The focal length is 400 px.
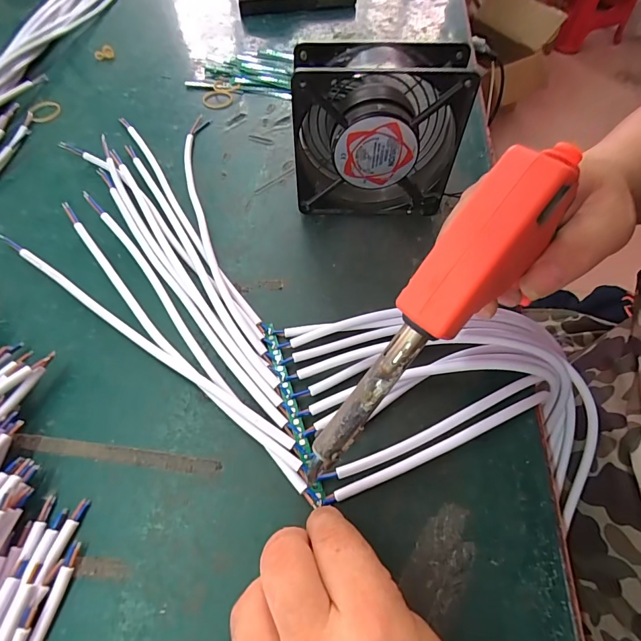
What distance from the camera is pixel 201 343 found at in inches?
11.32

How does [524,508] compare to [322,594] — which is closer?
[322,594]

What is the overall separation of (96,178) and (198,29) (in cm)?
33.6

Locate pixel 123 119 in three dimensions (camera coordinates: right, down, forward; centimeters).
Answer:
(-20.9, -21.4, 42.5)

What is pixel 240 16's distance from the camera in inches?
21.31

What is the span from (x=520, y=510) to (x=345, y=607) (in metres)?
0.13

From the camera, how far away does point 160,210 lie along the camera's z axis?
0.35 m

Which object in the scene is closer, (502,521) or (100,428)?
(502,521)

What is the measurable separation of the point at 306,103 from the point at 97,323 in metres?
0.21

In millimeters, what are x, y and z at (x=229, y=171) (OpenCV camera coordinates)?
(-86, -141, 379)

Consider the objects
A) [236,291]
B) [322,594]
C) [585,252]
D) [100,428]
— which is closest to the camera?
[322,594]

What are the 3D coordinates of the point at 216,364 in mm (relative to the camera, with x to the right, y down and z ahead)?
(-71, 30, 276)

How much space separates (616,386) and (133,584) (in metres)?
0.34

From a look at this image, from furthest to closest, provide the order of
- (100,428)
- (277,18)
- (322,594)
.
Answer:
1. (277,18)
2. (100,428)
3. (322,594)

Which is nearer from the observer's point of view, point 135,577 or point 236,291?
point 135,577

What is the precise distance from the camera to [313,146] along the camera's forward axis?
33.6 centimetres

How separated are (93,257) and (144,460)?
0.580 ft

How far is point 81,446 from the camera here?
0.816ft

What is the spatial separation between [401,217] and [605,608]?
318mm

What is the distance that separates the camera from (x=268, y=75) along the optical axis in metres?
0.46

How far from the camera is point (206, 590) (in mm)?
209

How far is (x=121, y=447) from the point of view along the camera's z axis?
0.25 m

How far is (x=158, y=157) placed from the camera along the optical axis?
1.283 feet
